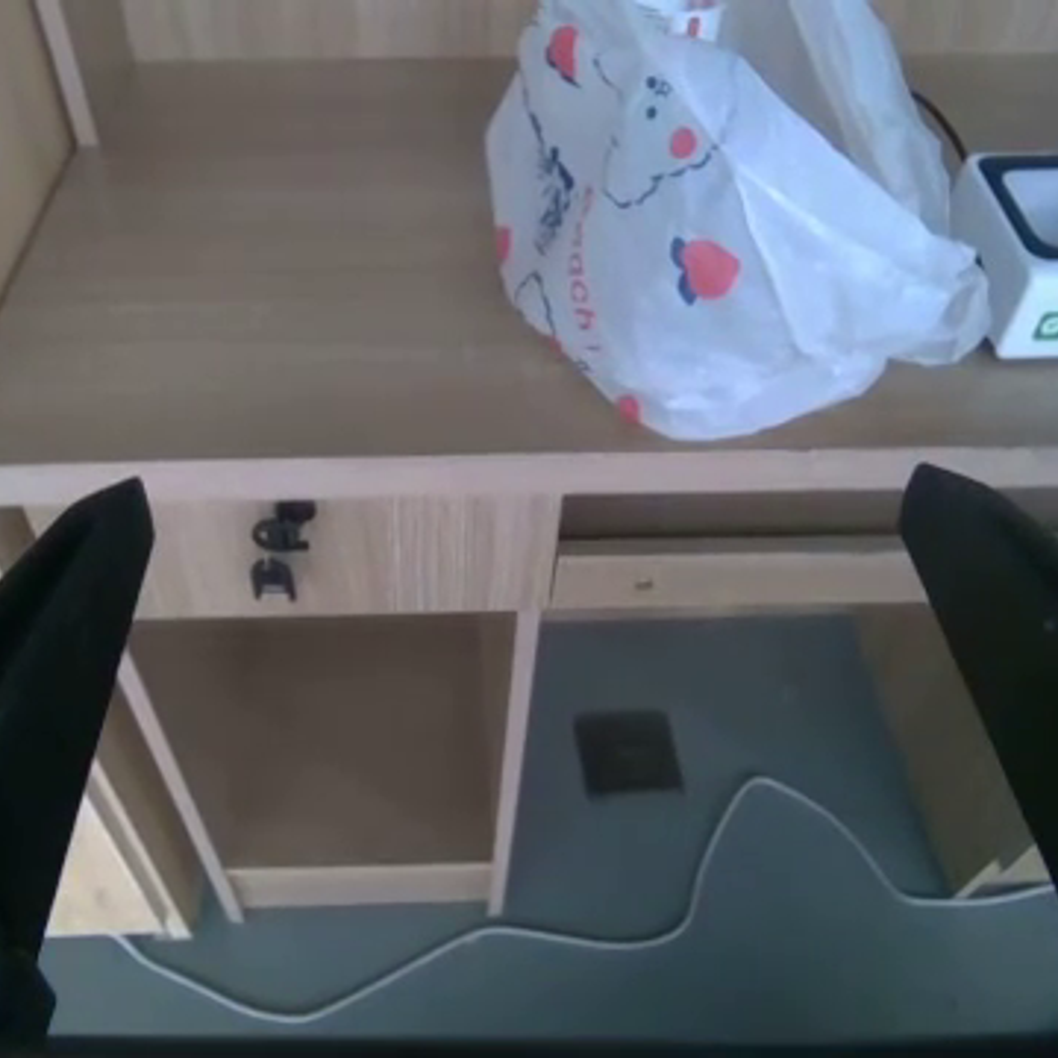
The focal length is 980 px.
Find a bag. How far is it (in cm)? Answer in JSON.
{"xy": [736, 265], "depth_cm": 38.3}
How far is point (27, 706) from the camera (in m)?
0.093
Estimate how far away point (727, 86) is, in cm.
35.7
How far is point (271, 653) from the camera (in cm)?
99.0
